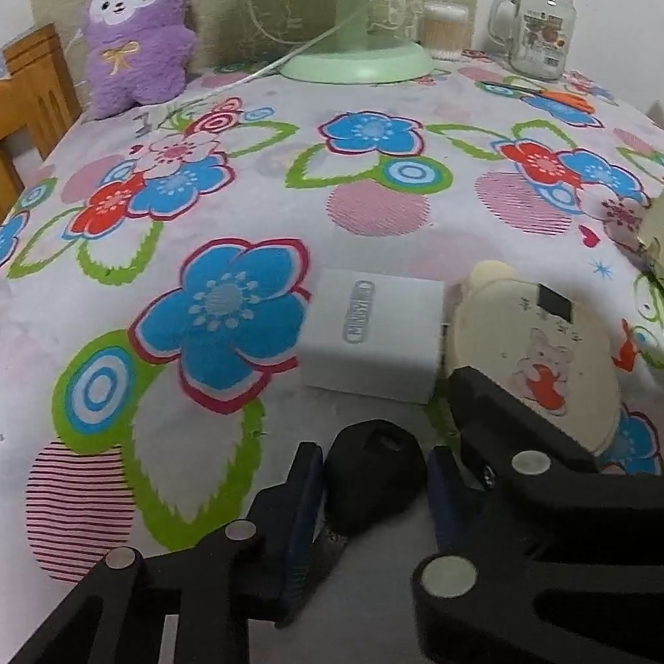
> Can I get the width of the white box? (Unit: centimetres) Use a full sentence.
Width-wise, the white box comes in at 4.5 centimeters.
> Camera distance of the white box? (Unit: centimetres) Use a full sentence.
The white box lies at roughly 12.8 centimeters from the camera.
